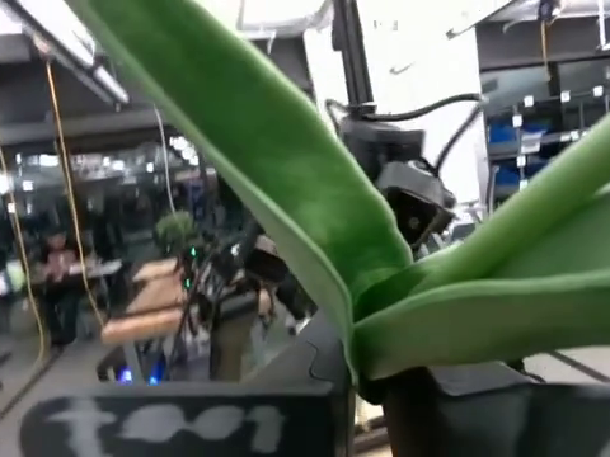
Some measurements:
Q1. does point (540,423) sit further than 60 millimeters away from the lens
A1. No

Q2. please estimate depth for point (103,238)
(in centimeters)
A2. 426.5 centimeters or so.

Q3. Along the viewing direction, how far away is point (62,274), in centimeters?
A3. 390.7 centimeters, roughly.

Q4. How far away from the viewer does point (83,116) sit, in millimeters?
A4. Close to 4336 millimeters.

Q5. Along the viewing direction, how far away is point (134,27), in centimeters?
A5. It's roughly 7.0 centimeters from the lens.

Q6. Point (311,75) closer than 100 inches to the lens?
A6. No

